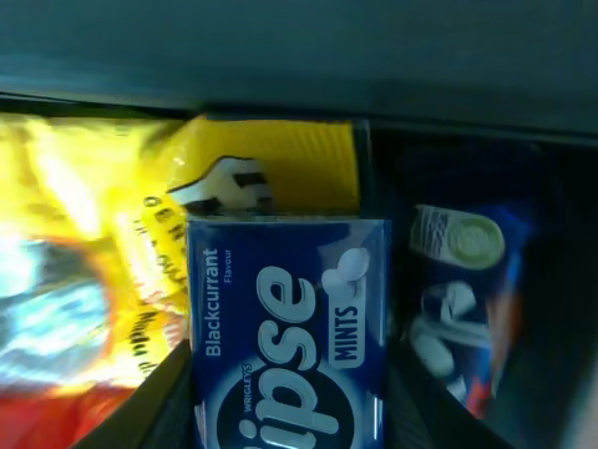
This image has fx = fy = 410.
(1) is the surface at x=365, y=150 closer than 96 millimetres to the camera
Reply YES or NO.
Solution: YES
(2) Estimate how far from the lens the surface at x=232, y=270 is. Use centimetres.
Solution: Around 6.8 centimetres
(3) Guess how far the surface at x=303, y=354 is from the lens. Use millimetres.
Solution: Around 72 millimetres
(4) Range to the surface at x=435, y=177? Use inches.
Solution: Around 3.1 inches
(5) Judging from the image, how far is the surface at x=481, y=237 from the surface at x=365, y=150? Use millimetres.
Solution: Around 27 millimetres
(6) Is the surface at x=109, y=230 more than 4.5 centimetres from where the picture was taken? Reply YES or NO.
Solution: YES
